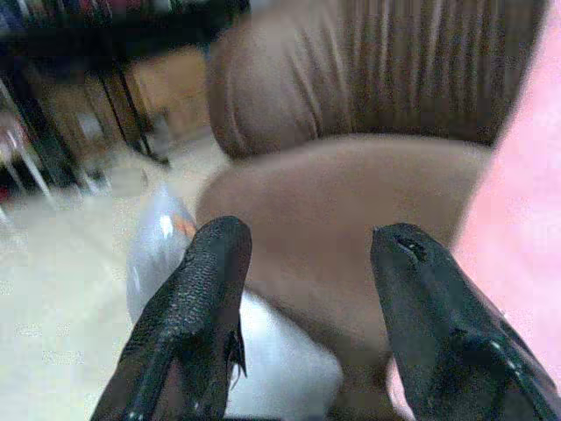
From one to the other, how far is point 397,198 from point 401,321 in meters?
0.48

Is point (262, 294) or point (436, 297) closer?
point (436, 297)

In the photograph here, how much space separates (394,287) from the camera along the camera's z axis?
84mm

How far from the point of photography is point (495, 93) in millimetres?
663

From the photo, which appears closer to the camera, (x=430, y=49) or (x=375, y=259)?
(x=375, y=259)

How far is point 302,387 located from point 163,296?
354mm

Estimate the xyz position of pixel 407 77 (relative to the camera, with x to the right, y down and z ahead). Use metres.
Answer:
(0.257, -0.277, 0.741)

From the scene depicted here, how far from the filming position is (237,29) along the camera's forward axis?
75.7 centimetres

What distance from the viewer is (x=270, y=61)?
73.9 cm

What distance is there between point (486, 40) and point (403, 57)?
0.15m

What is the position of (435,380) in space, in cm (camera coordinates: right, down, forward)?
(2.8, 3.1, 6.5)

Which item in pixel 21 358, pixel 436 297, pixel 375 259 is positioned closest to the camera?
pixel 436 297

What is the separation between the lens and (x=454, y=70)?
0.69m

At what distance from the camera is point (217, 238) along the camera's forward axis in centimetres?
8.1

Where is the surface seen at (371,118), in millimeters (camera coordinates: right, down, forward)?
(198, -208, 807)

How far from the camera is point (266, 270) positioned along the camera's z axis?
0.50 meters

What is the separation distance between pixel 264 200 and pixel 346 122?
349mm

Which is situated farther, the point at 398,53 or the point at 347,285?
the point at 398,53

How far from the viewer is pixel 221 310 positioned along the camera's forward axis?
0.218ft

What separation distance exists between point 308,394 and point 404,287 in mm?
345

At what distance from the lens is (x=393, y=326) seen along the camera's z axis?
85 mm

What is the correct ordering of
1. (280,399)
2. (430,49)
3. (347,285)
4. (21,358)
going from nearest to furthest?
(280,399) → (347,285) → (430,49) → (21,358)

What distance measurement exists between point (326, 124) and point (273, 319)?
528mm
